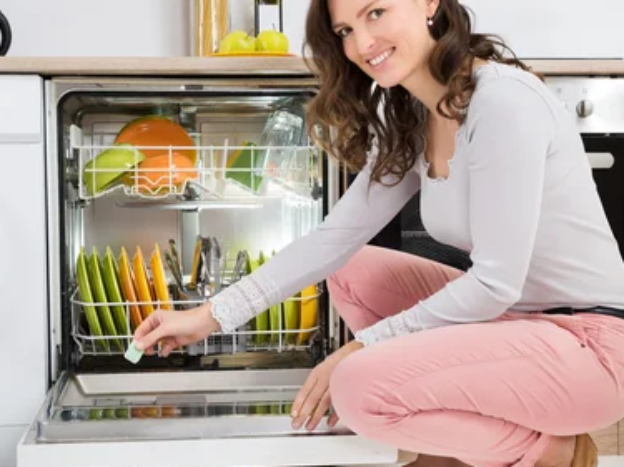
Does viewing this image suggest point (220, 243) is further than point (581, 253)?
Yes

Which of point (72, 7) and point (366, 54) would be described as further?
point (72, 7)

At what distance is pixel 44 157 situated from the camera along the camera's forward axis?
7.55 ft

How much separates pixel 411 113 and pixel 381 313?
0.41 metres

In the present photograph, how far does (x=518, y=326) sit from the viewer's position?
1.78 m

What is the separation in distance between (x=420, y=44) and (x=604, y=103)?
831mm

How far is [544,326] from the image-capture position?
1.78m

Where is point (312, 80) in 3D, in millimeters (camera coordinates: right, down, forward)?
(0, -342, 2379)

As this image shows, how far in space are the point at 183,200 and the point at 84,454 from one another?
2.93 feet

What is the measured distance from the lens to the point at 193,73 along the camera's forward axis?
7.66 feet

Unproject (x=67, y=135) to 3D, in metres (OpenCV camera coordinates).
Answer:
(-0.57, -0.23, 2.46)

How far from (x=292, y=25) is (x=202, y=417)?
1.45 meters

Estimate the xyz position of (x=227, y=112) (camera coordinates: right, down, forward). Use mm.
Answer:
(-216, -309, 2712)

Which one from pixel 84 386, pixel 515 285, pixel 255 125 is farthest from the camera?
pixel 255 125

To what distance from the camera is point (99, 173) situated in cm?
244

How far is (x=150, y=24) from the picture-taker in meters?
2.99

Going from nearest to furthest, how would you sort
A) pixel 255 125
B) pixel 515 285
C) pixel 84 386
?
pixel 515 285 → pixel 84 386 → pixel 255 125

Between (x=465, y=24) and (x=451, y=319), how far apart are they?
0.51m

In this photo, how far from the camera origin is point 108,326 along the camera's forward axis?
94.3 inches

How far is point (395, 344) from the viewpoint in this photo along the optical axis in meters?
1.76

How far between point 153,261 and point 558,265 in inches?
39.1

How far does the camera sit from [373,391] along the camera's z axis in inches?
68.2
